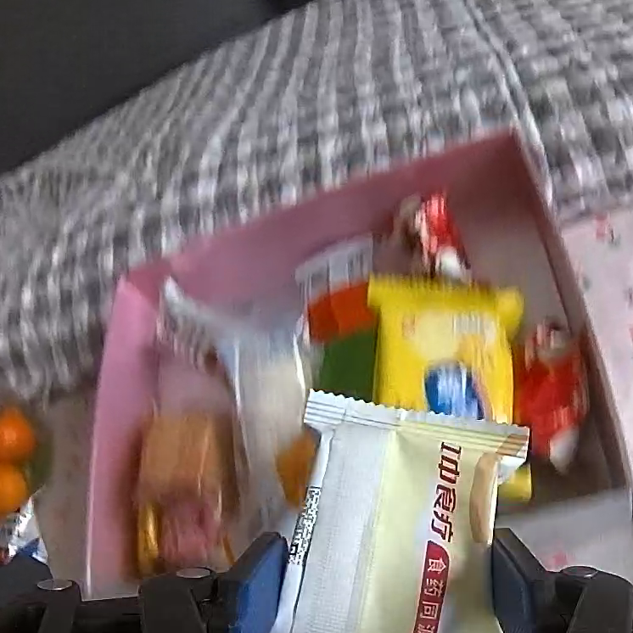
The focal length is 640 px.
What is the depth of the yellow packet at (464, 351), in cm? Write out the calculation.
Real size ≈ 5.3 cm
Edge pixels: (378, 342), (511, 356)
Size in pixels = √((511 - 378)² + (356 - 342)²) = 134 px
Distance from the camera = focal length · real size / size in pixels = 640 · 5.3 / 134 = 25.3 cm
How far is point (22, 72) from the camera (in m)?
0.75
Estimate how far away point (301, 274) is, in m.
0.36
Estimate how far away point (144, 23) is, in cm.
70.8
